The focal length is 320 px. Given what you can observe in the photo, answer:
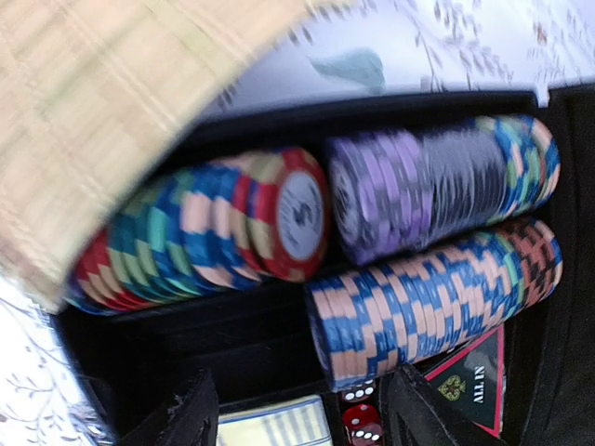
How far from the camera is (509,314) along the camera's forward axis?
98mm

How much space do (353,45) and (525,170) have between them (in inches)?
3.28

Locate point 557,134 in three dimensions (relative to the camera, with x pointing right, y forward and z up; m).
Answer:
(0.107, 0.098, 0.036)

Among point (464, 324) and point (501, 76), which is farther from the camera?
point (501, 76)

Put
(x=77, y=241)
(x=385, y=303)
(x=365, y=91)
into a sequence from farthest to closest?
(x=365, y=91) > (x=385, y=303) > (x=77, y=241)

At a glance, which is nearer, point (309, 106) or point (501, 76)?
point (309, 106)

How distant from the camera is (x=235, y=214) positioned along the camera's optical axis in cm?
8.1

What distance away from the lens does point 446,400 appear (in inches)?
2.65

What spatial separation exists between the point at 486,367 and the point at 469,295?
63mm

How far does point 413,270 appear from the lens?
3.85 inches

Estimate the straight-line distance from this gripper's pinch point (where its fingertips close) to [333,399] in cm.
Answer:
3.2

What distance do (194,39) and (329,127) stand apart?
0.156 feet

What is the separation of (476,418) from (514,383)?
3.5cm

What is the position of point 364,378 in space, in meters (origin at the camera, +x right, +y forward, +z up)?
(0.021, 0.091, -0.050)

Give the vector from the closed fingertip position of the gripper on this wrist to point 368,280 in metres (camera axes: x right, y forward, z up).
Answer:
(0.020, 0.004, 0.034)

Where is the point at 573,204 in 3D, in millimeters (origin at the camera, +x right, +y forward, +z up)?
(119, 102, 7)

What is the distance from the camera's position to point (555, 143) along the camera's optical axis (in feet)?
0.32

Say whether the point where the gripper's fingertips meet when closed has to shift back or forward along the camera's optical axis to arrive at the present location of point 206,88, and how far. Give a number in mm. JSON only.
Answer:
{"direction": "back", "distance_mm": 22}

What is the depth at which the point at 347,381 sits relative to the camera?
0.09 metres

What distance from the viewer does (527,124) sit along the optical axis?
0.10 meters

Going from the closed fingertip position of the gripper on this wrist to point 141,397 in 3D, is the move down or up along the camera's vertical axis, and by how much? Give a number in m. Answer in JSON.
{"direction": "down", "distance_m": 0.018}

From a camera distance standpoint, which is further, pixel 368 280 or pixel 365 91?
pixel 365 91

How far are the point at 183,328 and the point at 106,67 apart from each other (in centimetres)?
9.6

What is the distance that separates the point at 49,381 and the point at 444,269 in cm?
18.7

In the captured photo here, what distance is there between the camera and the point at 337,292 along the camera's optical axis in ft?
0.31

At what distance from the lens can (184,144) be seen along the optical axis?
0.280ft

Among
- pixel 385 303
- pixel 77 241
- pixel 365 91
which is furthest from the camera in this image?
pixel 365 91
